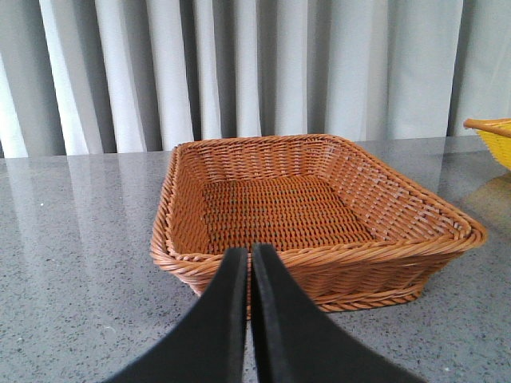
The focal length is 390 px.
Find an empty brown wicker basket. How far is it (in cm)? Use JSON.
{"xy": [319, 259], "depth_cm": 24.9}
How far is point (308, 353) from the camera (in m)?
0.064
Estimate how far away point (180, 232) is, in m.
0.323
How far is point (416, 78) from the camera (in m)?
0.758
